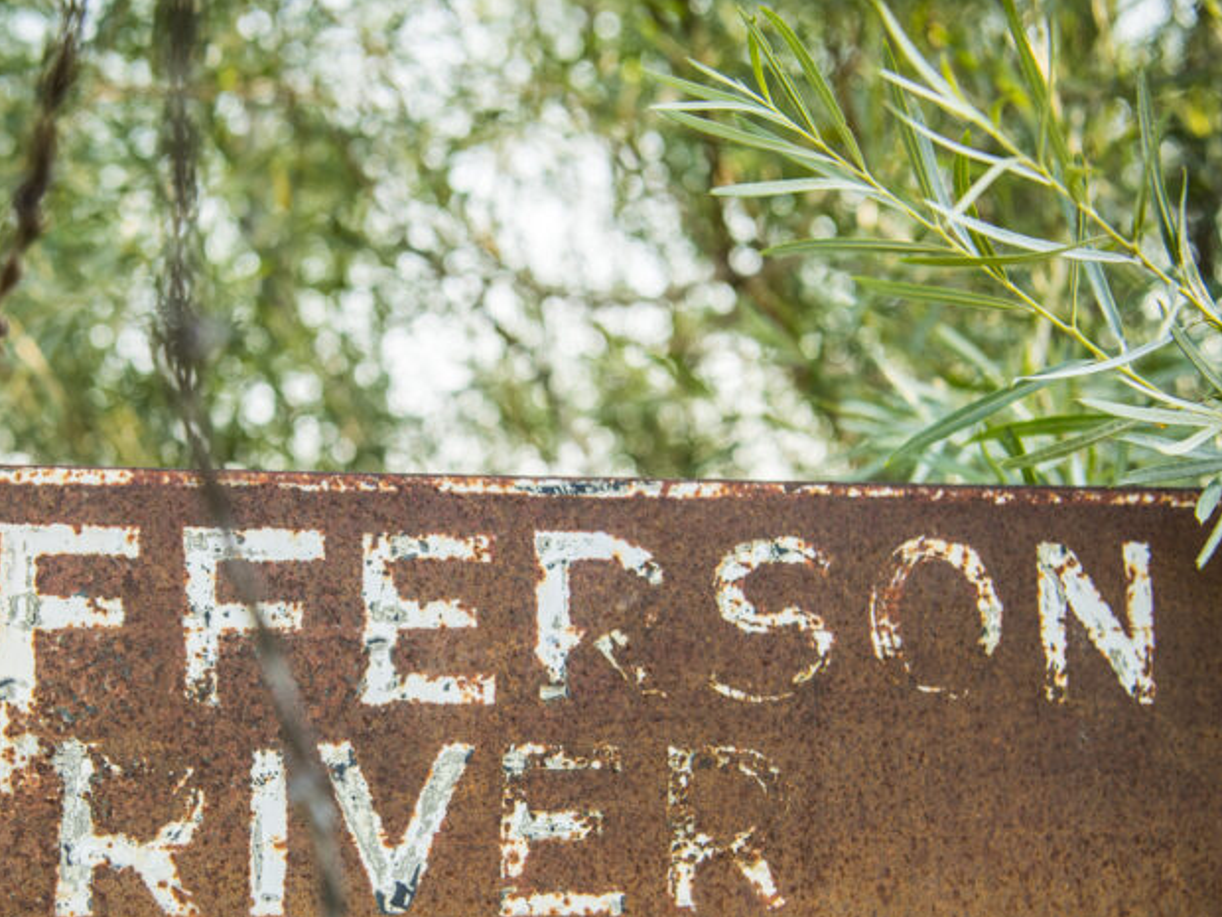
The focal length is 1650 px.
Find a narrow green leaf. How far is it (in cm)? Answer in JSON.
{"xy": [852, 249], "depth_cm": 68.3}
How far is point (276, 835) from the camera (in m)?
0.579
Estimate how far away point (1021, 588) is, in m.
0.626
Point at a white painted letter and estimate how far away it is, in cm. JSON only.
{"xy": [46, 606], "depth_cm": 57.7}
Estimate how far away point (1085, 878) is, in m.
0.618
